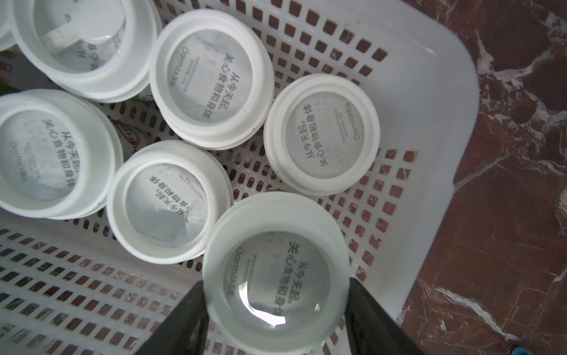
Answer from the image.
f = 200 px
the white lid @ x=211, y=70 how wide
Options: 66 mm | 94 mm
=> 66 mm
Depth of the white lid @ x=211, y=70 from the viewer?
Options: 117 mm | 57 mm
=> 117 mm
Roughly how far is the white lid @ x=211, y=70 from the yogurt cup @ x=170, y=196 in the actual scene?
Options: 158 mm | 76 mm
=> 76 mm
